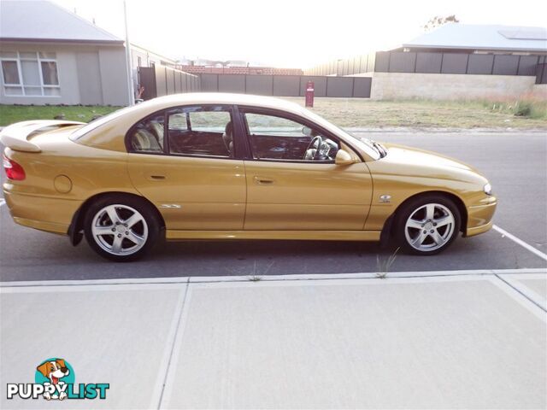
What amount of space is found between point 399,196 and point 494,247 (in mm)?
1445

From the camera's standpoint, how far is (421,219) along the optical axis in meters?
4.45

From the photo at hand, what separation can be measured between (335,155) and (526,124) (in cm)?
1780

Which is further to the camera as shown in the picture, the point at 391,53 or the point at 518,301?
the point at 391,53

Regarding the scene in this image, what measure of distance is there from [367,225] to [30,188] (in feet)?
10.4

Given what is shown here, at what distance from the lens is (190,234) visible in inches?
167

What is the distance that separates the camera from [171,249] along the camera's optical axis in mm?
4656

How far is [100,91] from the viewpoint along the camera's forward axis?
23.7 m

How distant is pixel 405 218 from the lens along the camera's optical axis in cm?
436

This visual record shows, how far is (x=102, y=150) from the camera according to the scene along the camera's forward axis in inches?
159

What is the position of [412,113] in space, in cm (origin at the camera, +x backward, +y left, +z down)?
(-2330, -727, -481)

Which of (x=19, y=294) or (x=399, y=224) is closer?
(x=19, y=294)

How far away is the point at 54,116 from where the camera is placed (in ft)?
58.0

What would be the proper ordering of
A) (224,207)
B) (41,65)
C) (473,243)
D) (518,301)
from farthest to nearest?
(41,65) > (473,243) > (224,207) > (518,301)

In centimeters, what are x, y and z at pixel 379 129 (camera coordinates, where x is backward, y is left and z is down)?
(-1614, -386, -274)

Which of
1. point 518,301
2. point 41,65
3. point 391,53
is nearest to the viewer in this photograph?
point 518,301

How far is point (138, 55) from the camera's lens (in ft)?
98.6

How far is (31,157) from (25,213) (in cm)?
53

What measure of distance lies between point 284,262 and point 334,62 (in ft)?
192

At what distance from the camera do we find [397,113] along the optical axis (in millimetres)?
23266

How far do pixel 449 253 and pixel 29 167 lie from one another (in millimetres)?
4182

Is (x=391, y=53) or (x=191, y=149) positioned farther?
(x=391, y=53)

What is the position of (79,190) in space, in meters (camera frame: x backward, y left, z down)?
(-4.00, 1.75, -0.13)
